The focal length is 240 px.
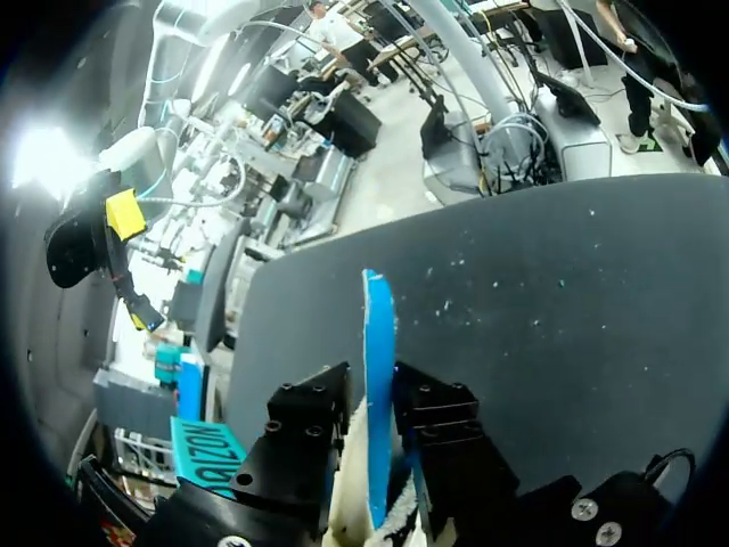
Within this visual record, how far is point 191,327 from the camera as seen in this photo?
1578 mm

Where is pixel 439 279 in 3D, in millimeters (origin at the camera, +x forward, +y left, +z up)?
(206, -56, 2)

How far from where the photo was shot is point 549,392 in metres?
0.115

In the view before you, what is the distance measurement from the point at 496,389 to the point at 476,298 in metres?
0.072

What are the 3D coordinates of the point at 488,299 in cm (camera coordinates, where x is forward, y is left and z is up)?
(17.0, -8.6, -1.3)

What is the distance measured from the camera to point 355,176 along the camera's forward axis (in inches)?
77.20

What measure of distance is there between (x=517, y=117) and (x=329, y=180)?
1513 mm

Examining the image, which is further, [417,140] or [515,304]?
[417,140]

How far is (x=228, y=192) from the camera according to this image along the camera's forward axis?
320.6 cm

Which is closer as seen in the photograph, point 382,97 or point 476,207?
point 476,207

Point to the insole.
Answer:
(376,343)

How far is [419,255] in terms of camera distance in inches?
9.03

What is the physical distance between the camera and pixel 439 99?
75.3 centimetres

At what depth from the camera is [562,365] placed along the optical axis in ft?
0.378

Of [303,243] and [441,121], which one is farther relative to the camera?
[303,243]

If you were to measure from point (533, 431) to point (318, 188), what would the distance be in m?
1.985

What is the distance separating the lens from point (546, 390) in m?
0.117

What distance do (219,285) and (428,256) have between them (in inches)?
44.31
